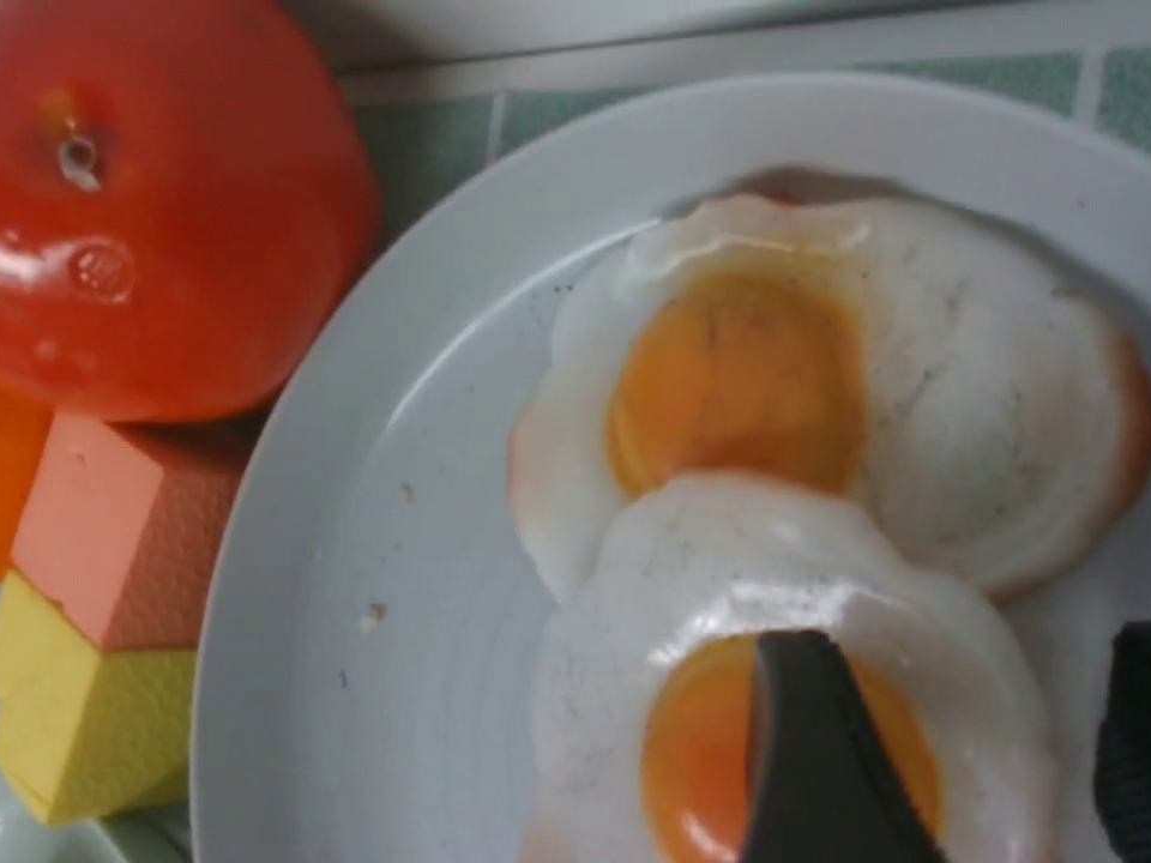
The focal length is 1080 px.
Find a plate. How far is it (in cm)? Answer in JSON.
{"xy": [361, 720], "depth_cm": 19.7}
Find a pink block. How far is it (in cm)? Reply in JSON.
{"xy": [115, 543], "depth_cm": 19.8}
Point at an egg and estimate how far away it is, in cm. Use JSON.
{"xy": [845, 349], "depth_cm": 14.3}
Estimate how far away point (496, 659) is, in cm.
18.1
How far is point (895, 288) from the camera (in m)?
0.143
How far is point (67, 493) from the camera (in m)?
0.205
